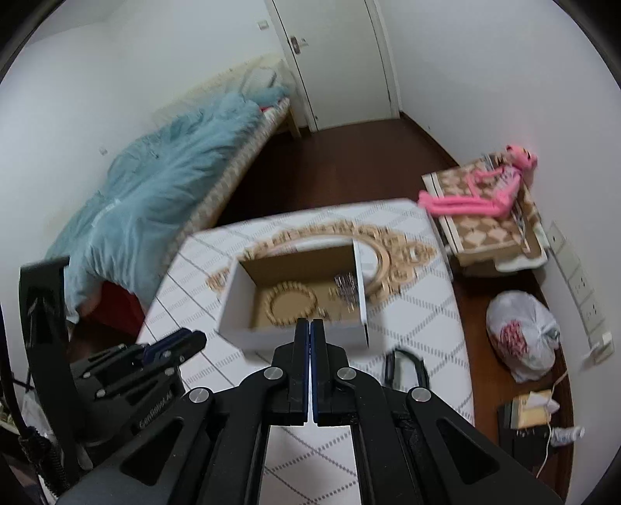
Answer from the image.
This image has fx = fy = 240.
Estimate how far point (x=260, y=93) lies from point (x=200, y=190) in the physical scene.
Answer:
1495 mm
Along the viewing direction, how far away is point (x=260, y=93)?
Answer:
1593 mm
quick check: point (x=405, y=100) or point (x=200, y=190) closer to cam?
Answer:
point (x=200, y=190)
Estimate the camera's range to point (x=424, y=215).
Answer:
406 mm
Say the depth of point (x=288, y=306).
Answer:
356 mm
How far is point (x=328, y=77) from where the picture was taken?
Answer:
1743 mm
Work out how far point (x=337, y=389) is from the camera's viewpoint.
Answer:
75 mm
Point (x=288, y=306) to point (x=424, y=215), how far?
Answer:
297 mm
